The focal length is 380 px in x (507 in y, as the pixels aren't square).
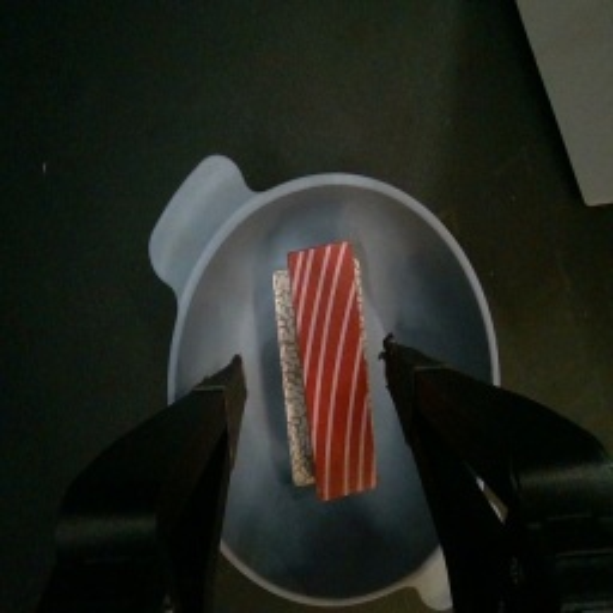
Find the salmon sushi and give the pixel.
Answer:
(326, 365)

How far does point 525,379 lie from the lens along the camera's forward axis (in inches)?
7.40

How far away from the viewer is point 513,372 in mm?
188

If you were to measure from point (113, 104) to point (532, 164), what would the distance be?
0.200 meters

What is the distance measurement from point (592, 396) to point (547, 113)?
0.109 m

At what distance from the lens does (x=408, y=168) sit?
178mm

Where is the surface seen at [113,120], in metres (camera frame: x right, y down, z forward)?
(-0.091, -0.066, 0.174)

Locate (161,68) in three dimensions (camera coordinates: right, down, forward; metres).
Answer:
(-0.068, -0.084, 0.172)

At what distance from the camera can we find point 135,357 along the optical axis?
0.184 meters

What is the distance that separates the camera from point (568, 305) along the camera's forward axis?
0.185 meters

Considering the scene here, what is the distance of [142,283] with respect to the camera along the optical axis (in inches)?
7.11

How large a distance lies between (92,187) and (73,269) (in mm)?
31

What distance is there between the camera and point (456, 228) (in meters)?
0.181

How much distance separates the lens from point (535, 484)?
7.2cm

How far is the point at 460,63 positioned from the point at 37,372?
0.233m
